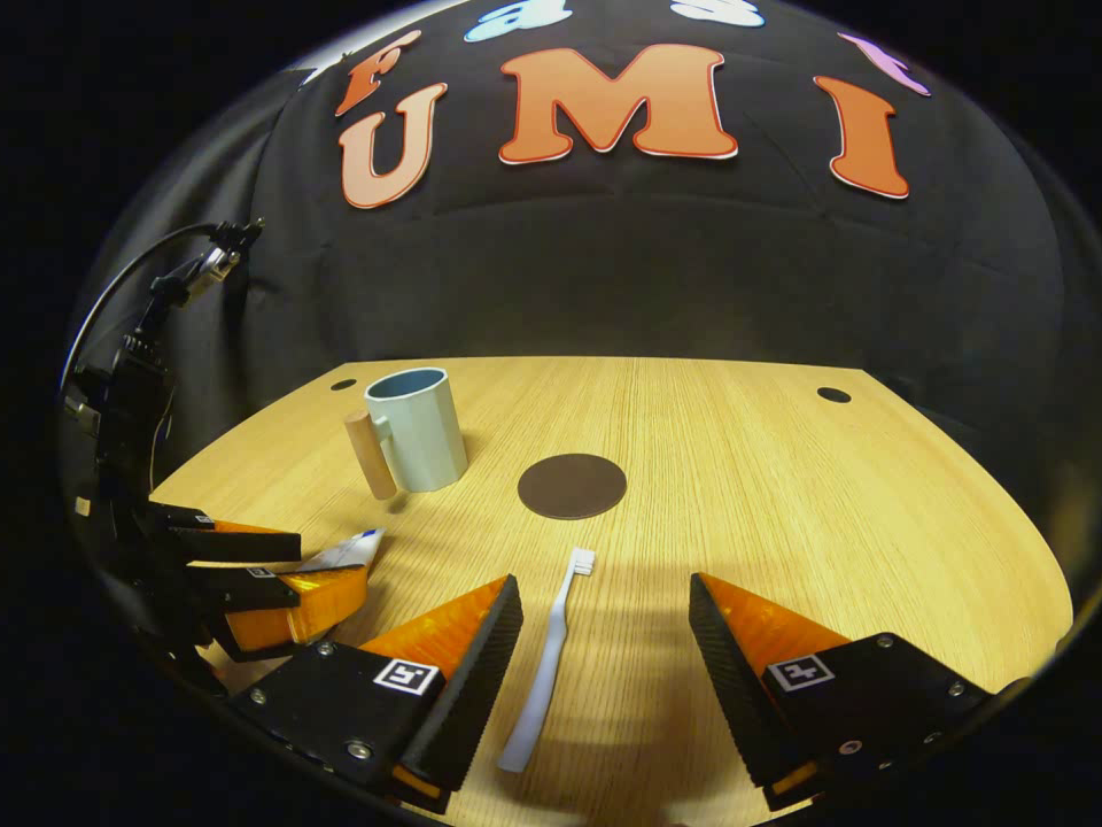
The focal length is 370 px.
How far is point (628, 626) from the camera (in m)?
0.179
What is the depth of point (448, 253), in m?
0.539
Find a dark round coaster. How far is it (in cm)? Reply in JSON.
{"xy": [573, 484], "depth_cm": 29.9}
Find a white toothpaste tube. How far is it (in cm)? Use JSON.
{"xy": [352, 553], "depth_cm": 19.7}
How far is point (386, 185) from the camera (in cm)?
46.4
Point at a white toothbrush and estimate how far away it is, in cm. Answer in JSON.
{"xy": [582, 558], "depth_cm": 22.5}
